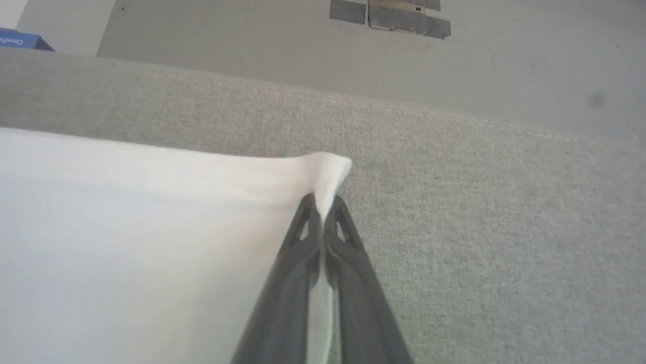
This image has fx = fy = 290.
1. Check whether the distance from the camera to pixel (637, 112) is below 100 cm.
yes
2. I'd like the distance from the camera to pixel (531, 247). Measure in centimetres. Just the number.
13.9
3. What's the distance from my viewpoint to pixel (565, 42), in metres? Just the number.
0.660
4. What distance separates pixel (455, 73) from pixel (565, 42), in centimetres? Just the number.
30.0
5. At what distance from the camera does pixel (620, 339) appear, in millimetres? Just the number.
132
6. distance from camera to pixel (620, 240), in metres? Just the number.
0.150
